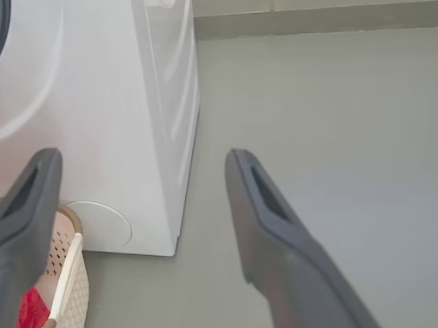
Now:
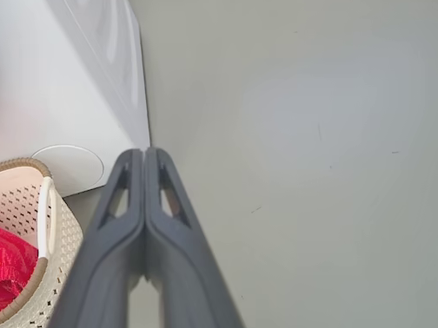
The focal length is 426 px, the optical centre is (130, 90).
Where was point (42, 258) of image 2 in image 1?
[52, 319]
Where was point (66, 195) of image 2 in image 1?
[86, 252]
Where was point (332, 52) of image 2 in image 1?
[387, 200]
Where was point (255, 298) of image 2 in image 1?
out of view
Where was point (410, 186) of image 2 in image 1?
out of view
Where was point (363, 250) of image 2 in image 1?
out of view
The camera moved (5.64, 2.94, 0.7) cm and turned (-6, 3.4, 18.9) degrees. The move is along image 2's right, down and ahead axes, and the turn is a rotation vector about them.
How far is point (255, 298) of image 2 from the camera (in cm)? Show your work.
Match in image 1: out of view, so can't triangulate
Depth ≈ 42.5 cm
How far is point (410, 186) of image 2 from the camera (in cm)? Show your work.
Match in image 1: out of view, so can't triangulate
Depth ≈ 44.1 cm
